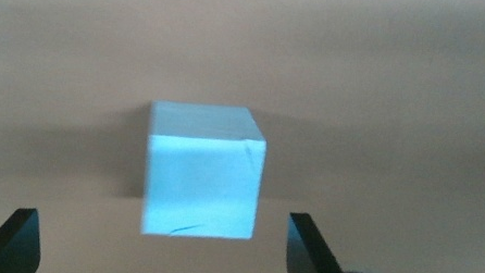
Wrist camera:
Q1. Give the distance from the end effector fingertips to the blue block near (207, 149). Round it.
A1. About 5 cm straight-line.

